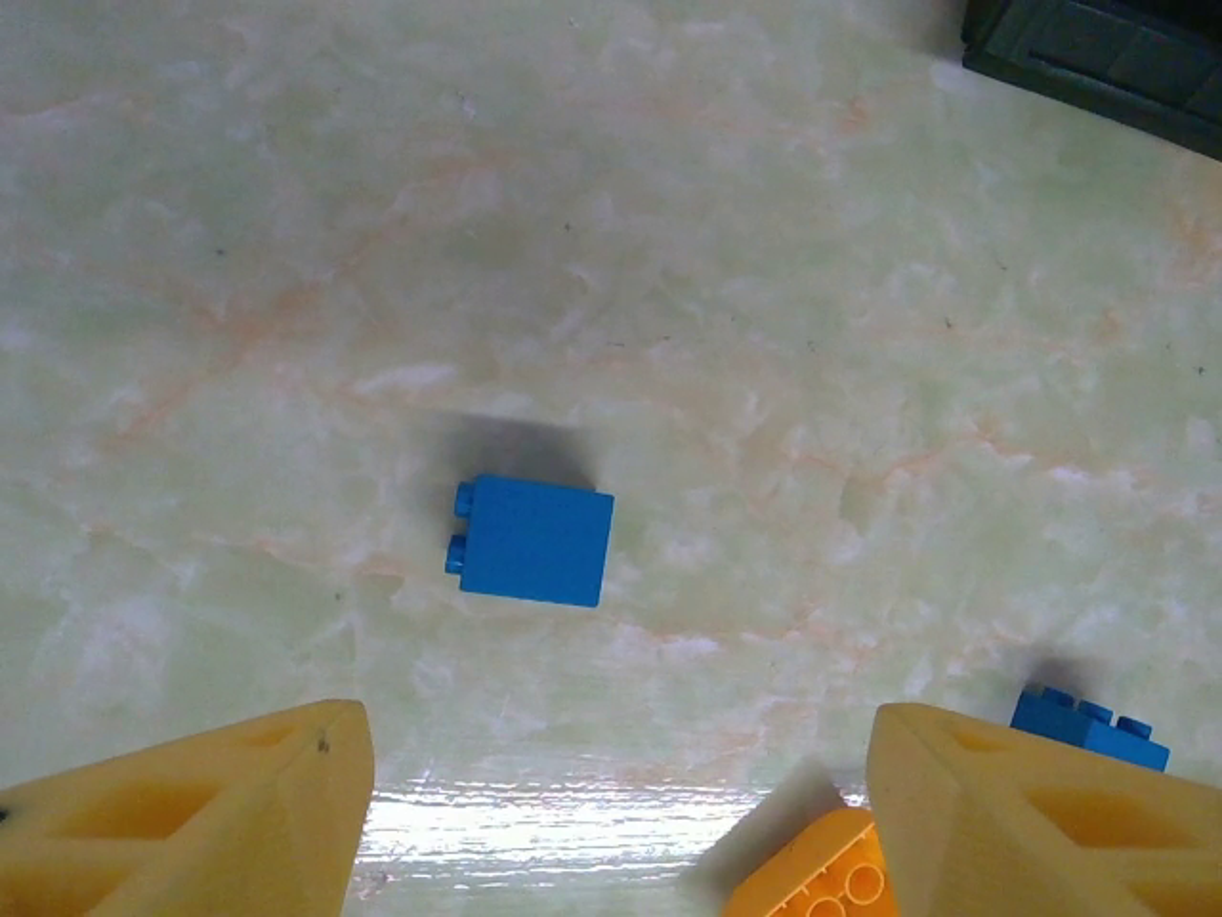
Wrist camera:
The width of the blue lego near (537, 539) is 3.8 cm.
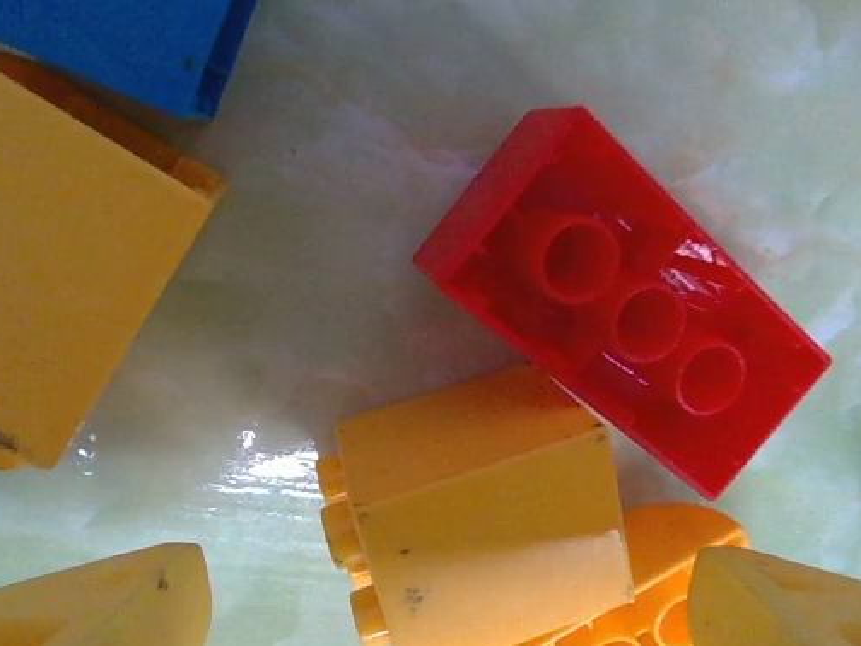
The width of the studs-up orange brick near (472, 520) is 4.3 cm.
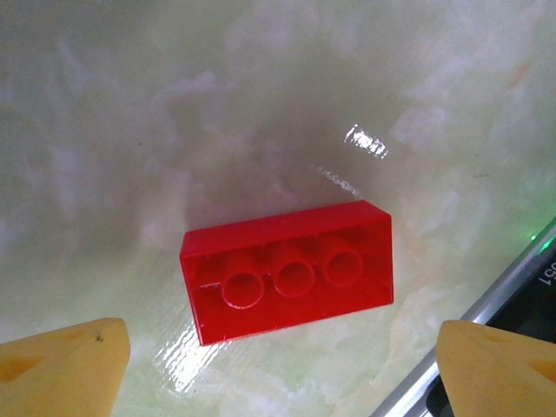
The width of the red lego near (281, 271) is 3.6 cm.
